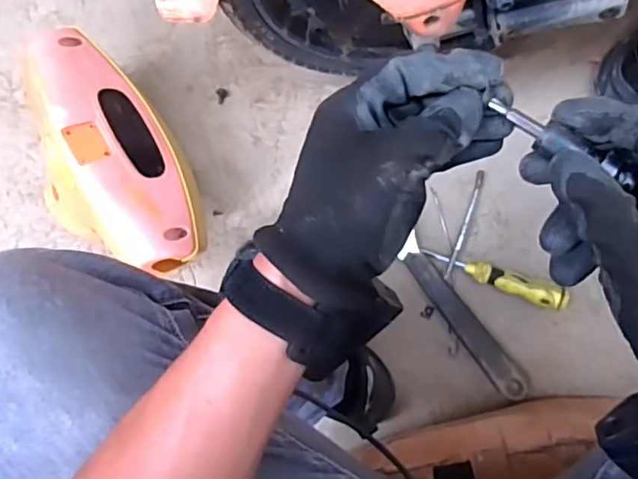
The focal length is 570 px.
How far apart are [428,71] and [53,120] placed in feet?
1.566

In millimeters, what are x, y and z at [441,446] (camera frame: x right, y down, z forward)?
(121, 205, 561)

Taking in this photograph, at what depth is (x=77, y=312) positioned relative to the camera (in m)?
0.317

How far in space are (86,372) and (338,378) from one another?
0.327 m

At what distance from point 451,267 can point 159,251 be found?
13.84 inches

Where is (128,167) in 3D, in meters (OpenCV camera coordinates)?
(-0.208, -0.078, 0.625)

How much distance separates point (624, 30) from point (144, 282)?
2.097ft

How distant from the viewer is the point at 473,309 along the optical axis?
709 mm

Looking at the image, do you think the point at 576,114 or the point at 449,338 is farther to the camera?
the point at 449,338

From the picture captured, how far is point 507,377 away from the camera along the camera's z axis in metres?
0.672

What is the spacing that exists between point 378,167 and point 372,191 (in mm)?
12

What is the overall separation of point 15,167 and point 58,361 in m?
0.601

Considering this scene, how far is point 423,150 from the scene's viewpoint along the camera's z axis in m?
0.273

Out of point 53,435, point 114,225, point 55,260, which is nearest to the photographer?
point 53,435

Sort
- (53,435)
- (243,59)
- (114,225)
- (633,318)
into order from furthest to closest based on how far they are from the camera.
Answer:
(243,59) → (114,225) → (53,435) → (633,318)

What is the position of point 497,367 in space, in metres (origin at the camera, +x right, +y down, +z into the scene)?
(0.214, 0.154, 0.675)

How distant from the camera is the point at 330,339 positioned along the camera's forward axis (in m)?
0.290

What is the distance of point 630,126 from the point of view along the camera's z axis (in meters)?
0.257

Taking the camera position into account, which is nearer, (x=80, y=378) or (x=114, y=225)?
(x=80, y=378)

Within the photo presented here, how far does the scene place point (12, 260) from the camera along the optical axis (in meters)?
0.330

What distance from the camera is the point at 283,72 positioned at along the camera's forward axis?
29.98 inches

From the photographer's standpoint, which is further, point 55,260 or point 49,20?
point 49,20

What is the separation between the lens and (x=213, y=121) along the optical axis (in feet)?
2.525
